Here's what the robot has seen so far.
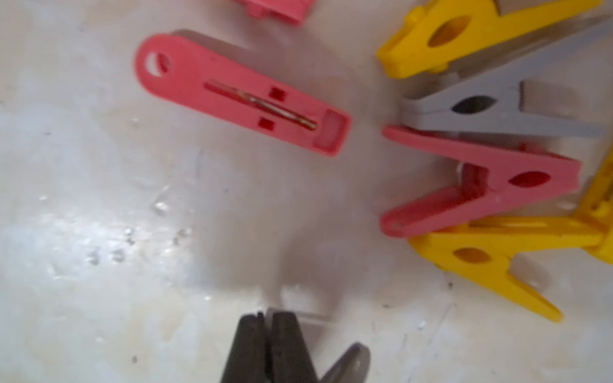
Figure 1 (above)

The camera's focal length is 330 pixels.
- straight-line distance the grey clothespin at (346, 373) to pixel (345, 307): 22 mm
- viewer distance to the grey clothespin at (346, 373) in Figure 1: 126 mm
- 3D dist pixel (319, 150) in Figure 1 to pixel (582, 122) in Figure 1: 78 mm
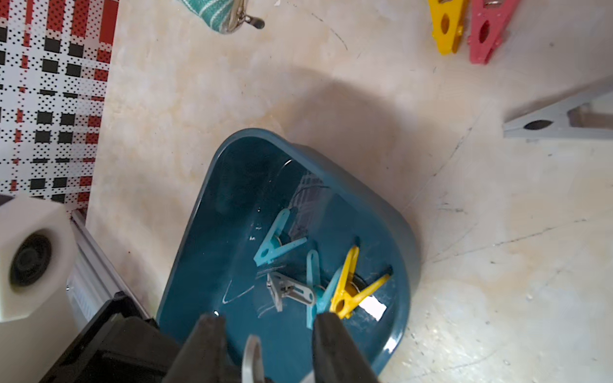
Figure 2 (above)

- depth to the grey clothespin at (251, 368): 119 mm
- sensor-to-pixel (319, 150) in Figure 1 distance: 92 mm
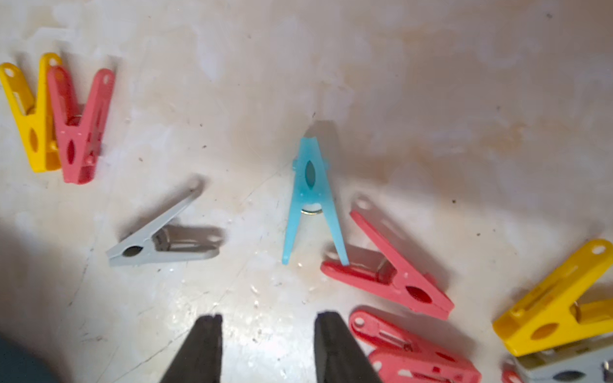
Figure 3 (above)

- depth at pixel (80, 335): 175 mm
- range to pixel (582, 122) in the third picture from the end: 106 mm
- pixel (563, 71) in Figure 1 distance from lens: 107 mm
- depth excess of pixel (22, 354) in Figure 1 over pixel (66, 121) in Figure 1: 22 mm
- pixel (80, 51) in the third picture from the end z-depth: 83 mm
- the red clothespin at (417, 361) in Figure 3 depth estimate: 148 mm
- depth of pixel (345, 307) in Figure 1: 123 mm
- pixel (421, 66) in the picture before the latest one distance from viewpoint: 221 mm
